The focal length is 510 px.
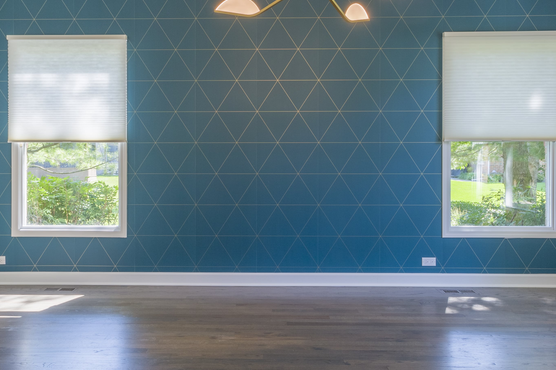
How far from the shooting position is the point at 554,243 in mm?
4831

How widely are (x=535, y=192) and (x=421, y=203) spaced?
1074 millimetres

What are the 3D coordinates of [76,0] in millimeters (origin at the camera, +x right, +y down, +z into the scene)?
(-1874, -1718, 4601)

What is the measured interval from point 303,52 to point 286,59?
0.17 metres

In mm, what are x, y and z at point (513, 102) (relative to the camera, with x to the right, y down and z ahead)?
(2125, -757, 4712)

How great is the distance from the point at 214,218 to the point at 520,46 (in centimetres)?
319

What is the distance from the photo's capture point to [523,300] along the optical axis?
14.3 feet

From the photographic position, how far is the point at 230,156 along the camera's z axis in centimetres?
473

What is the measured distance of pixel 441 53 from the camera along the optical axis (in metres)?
4.70

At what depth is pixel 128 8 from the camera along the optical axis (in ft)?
15.2

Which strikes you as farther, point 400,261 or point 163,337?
point 400,261

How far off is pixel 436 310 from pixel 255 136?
2.12 meters

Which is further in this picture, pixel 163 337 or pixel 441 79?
pixel 441 79

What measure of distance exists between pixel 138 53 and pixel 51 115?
98 cm

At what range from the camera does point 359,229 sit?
4.78 m

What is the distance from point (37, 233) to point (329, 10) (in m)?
3.41

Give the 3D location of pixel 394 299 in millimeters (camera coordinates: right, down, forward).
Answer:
(959, 941, 4371)

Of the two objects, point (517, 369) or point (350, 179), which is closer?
point (517, 369)

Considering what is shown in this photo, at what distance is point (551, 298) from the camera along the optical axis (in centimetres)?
444

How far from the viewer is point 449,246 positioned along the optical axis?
4.81 meters

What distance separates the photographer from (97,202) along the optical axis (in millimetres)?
4774
